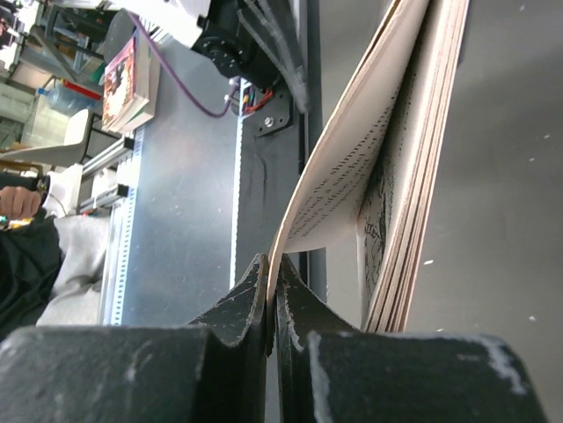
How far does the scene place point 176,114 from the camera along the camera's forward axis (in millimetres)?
721

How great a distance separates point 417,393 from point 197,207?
1.944 feet

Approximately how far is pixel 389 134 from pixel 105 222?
903 millimetres

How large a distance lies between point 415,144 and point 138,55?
843mm

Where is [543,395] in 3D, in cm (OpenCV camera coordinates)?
(19.5, 13.4, 25.4)

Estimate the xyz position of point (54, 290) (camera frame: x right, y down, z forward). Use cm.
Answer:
(-62.2, 20.7, 93.2)

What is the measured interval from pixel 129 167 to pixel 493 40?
75.9cm

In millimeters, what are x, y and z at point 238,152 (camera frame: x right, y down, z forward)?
(-68, -100, 553)

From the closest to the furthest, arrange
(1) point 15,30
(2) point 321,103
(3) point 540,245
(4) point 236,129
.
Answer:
(3) point 540,245
(2) point 321,103
(4) point 236,129
(1) point 15,30

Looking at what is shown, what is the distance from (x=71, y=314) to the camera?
0.893m

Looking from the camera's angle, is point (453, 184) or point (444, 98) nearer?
point (444, 98)

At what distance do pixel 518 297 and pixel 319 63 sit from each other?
1.220 feet

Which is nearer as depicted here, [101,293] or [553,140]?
[553,140]

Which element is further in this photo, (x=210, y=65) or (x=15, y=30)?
(x=15, y=30)

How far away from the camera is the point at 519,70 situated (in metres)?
0.306

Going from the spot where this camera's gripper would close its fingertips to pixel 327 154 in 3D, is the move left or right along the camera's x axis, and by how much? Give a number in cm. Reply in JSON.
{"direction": "right", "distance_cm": 2.1}

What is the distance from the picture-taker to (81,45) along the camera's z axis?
125.78 inches

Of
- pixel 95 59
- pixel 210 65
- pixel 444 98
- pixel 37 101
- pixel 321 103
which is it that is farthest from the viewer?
pixel 37 101

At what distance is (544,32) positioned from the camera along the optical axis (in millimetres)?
299

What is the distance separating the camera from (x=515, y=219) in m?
0.287

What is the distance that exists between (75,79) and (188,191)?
3.359 m

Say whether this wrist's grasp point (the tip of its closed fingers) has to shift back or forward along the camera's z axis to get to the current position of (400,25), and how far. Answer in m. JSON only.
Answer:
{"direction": "back", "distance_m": 0.046}

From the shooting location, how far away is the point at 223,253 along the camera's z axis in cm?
52.9

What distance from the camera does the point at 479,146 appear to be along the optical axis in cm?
31.7

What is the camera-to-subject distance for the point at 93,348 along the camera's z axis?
1.27 inches

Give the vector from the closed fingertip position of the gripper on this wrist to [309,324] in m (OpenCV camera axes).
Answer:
(0.010, 0.004, -0.072)

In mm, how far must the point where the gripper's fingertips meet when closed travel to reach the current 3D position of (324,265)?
270
